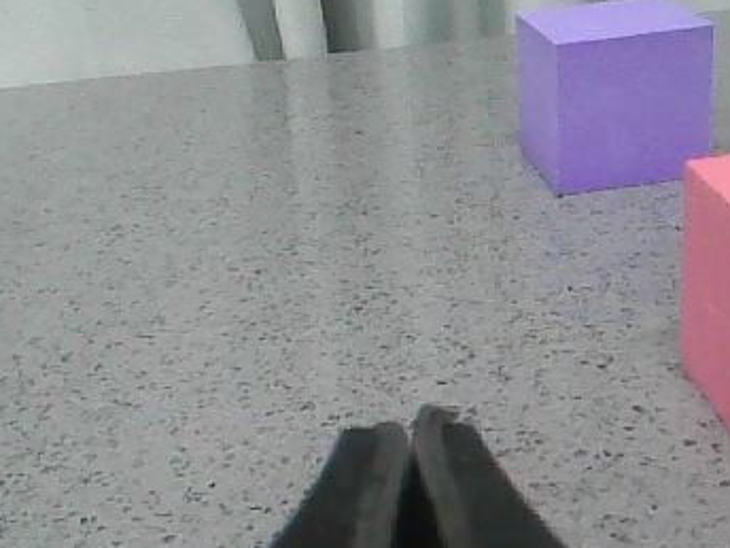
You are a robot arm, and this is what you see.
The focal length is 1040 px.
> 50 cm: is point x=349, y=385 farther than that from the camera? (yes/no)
No.
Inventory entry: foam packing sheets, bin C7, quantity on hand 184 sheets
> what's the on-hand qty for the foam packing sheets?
184 sheets
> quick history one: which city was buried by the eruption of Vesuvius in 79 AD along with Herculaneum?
Pompeii
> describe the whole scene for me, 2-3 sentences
A slightly shiny grey surface fills most of the view, with a couple of coloured blocks on the right, one of them cut off by the frame edge. Dark gripper fingertips poke in at the bottom centre. Pale, whitish shapes sit in the background along the top.
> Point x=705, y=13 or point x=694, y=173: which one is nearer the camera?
Point x=694, y=173.
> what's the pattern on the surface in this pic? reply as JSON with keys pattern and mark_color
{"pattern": "speckled", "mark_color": "dark grey to black"}
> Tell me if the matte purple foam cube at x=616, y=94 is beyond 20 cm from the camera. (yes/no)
Yes.
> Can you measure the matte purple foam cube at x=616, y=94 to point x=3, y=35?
Approximately 39.7 cm.
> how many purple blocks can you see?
There is one purple block.
